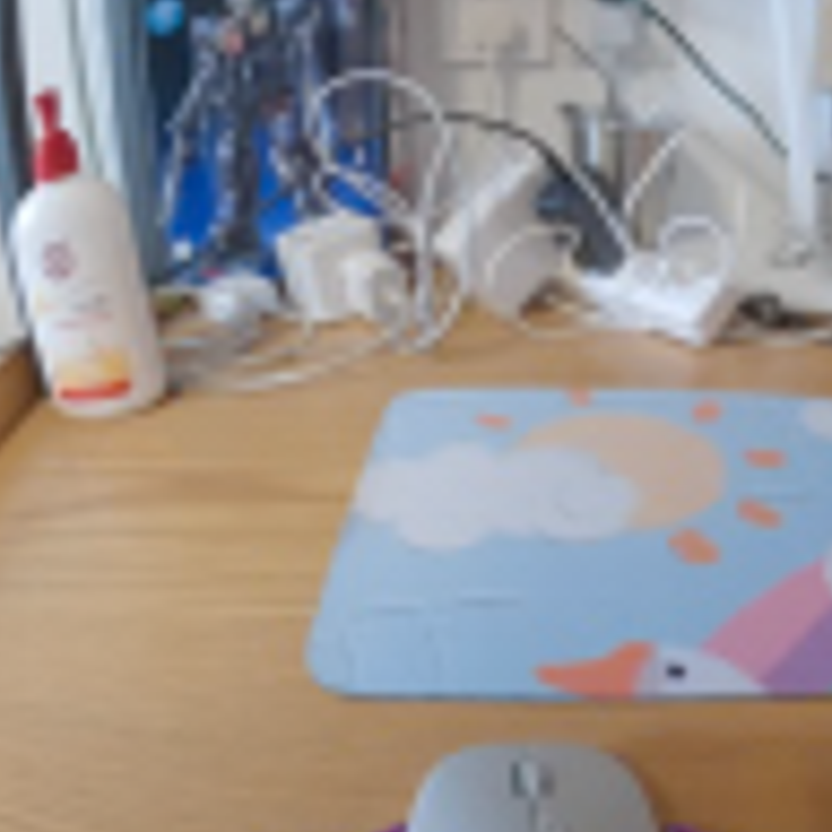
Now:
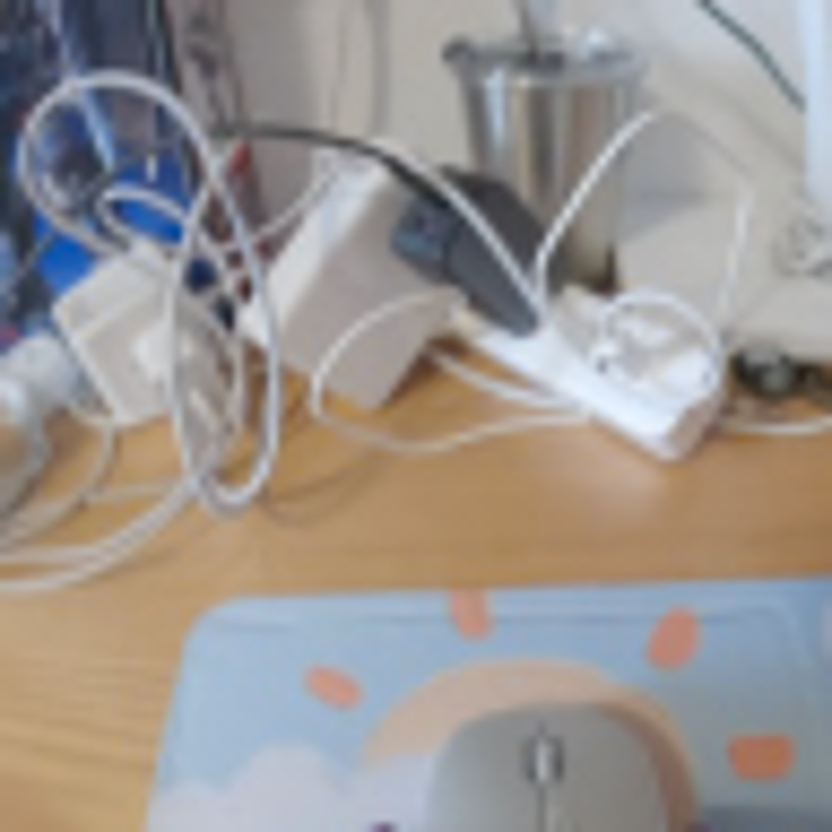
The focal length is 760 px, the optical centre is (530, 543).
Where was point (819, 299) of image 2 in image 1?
[797, 277]
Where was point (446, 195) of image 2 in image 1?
[570, 172]
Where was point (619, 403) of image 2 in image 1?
[670, 301]
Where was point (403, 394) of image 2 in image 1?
[525, 313]
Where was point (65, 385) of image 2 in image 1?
[269, 298]
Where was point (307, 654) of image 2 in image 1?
[475, 409]
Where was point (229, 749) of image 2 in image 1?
[423, 444]
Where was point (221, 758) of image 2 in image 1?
[417, 448]
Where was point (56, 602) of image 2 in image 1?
[279, 394]
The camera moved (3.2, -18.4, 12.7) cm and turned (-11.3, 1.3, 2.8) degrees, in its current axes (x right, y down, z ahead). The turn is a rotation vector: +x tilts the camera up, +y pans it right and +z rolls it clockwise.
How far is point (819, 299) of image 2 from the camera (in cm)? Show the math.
Match in image 1: (797, 277)
Lens distortion: too large to triangulate
Depth ≈ 35.2 cm
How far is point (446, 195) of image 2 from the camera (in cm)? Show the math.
Match in image 1: (570, 172)
Lens distortion: too large to triangulate
Depth ≈ 24.8 cm
